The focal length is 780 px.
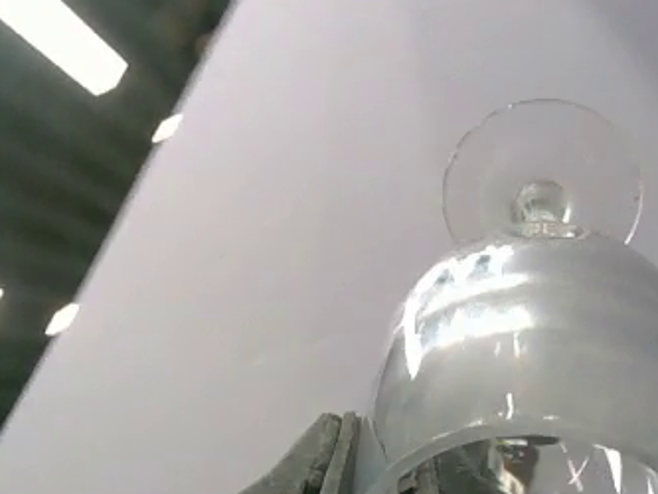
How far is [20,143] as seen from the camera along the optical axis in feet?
9.404

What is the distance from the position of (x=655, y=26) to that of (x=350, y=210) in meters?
0.300

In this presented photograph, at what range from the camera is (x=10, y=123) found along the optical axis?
2811 millimetres

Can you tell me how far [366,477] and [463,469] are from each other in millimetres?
25

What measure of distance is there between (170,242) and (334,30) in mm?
252

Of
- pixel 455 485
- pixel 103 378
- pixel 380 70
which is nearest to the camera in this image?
pixel 455 485

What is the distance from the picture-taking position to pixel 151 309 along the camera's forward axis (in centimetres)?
78.4

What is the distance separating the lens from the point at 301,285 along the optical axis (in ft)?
2.406

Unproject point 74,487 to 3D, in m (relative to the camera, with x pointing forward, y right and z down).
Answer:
(0.805, -0.260, 0.247)

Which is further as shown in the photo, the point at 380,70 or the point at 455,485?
the point at 380,70

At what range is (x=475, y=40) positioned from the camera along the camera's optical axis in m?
0.689

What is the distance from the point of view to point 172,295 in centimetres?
77.7

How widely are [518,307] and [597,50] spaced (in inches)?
22.83

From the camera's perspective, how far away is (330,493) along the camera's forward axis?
98mm

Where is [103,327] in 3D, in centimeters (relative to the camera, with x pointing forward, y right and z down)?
(80.1, -22.3, 8.2)

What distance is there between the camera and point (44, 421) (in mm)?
822

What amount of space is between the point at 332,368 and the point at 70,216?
2.659 meters

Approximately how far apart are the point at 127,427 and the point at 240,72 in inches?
14.31

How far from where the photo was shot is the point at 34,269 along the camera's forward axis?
3.090 metres

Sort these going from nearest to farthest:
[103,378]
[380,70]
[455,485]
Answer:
[455,485] < [380,70] < [103,378]

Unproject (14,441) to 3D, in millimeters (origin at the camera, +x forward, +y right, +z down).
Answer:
(834, -328, 205)

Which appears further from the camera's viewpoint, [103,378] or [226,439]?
[103,378]
